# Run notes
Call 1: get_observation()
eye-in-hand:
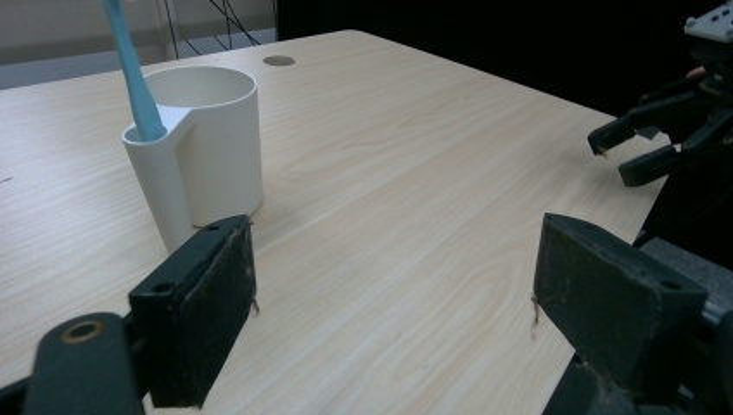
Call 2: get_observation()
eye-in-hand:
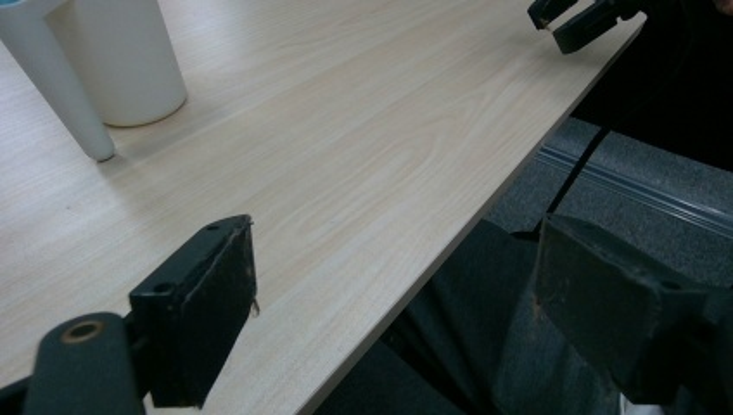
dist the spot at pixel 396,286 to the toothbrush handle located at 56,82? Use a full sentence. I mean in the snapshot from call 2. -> The estimated distance from the toothbrush handle located at 56,82 to the spot at pixel 396,286 is 21.3 centimetres.
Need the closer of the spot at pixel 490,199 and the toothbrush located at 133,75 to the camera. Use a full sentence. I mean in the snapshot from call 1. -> Looking at the spot at pixel 490,199 and the toothbrush located at 133,75, the camera sits closer to the toothbrush located at 133,75.
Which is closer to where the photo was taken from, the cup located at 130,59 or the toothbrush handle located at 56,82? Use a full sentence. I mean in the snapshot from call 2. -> The nearer to the camera, of the cup located at 130,59 and the toothbrush handle located at 56,82, is the toothbrush handle.
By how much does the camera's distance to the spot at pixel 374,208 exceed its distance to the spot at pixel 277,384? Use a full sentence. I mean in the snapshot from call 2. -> The depth of the spot at pixel 374,208 exceeds that of the spot at pixel 277,384 by 6.9 centimetres.
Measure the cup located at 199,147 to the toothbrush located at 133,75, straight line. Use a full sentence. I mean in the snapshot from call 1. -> The segment joining the cup located at 199,147 and the toothbrush located at 133,75 has a length of 6.8 centimetres.
